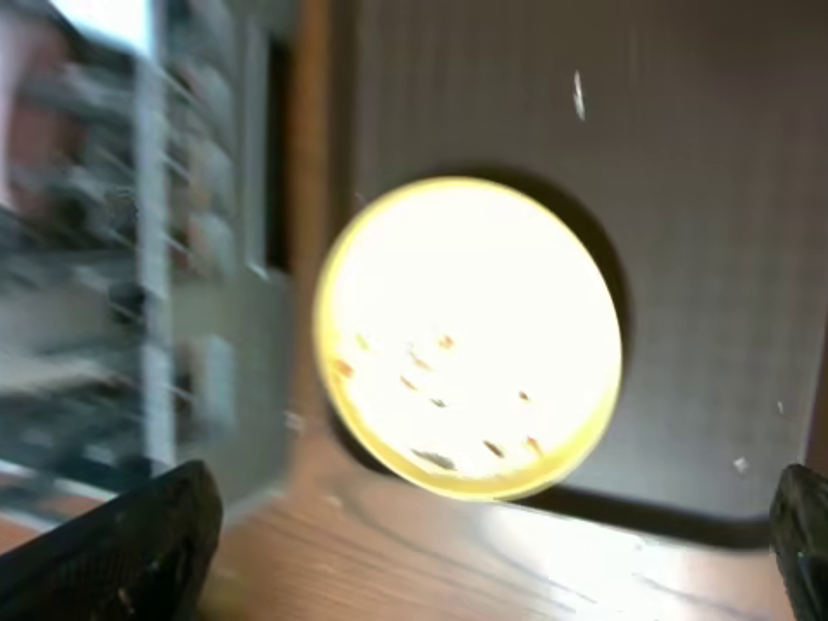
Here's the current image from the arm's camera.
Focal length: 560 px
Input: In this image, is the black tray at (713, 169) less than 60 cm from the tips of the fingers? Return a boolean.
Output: True
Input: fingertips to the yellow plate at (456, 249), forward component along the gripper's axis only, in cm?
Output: Around 24.3 cm
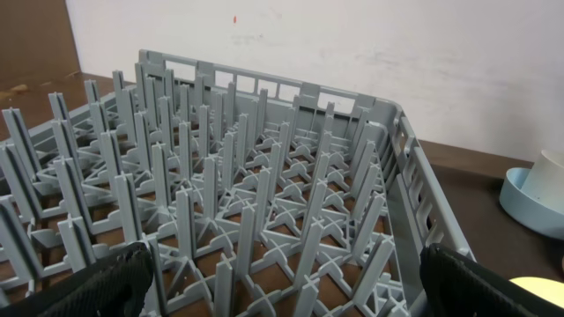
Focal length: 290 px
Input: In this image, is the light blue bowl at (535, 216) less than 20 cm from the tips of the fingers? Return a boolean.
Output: False
